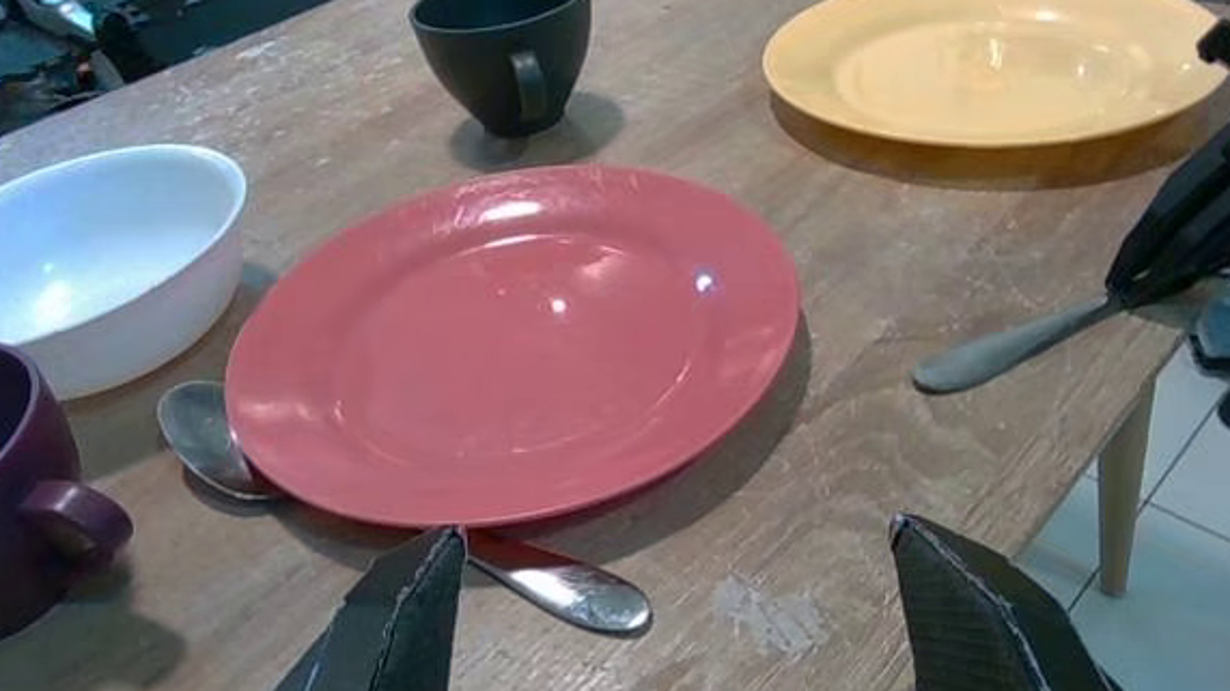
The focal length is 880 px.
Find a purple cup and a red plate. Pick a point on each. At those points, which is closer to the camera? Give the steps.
Purple cup: pixel (1, 526), depth ≈ 24.3 cm
Red plate: pixel (509, 349), depth ≈ 33.2 cm
Comparison: 24.3 < 33.2
Closer: purple cup
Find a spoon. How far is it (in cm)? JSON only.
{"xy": [576, 590], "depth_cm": 25.1}
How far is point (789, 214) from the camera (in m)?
0.38
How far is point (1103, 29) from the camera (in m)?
0.43
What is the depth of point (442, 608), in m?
0.10
